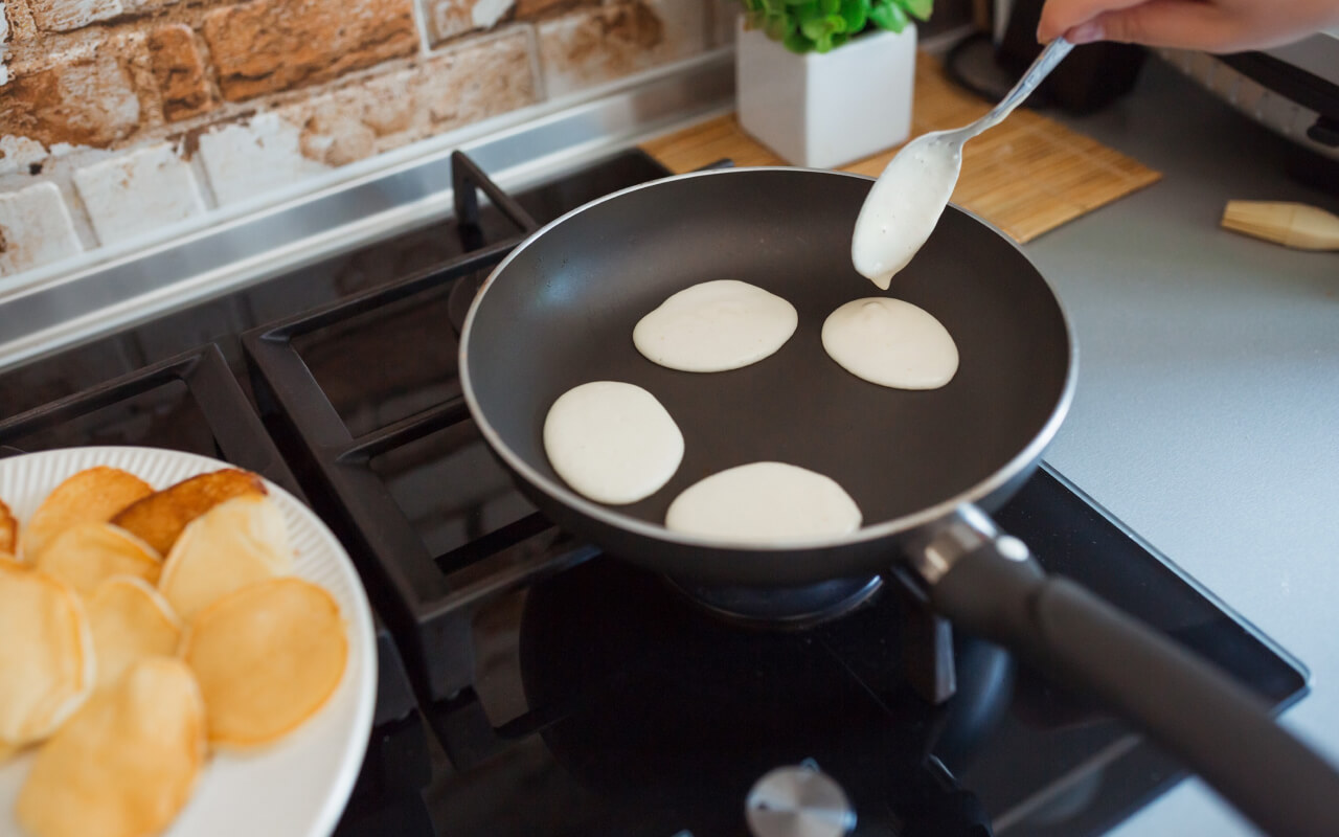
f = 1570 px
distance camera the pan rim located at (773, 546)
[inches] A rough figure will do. 24 in, roughly.
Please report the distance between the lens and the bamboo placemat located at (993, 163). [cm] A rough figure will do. 94 cm or so.
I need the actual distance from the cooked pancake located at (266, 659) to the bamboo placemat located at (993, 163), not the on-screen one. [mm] About 541 mm.
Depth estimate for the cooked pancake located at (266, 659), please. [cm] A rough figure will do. Looks like 61 cm.
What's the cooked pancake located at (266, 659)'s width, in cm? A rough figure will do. 7 cm or so.
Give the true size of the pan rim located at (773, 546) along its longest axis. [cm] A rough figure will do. Maybe 24 cm.
